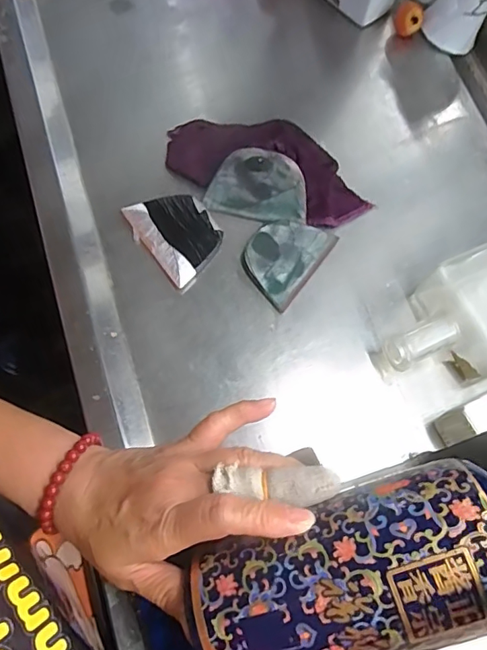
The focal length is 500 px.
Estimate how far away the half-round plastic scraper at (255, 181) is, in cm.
42.4
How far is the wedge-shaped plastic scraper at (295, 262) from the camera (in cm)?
42.0
